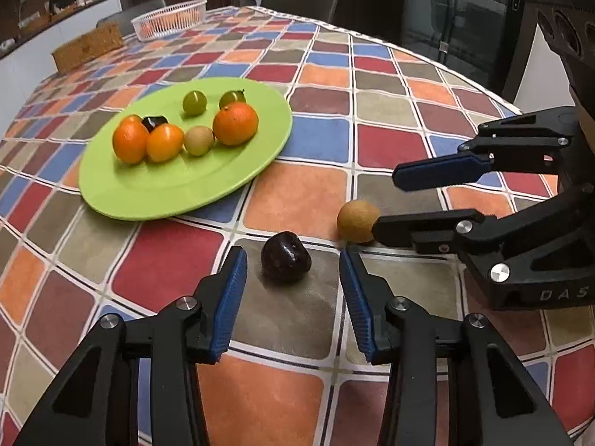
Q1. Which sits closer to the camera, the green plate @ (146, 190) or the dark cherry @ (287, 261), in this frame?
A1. dark cherry

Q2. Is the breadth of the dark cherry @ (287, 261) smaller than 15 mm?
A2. No

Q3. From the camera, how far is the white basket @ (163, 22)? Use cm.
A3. 64.0

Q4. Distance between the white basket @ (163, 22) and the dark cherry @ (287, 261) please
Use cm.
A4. 82.9

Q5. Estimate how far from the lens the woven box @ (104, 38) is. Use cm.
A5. 61.4

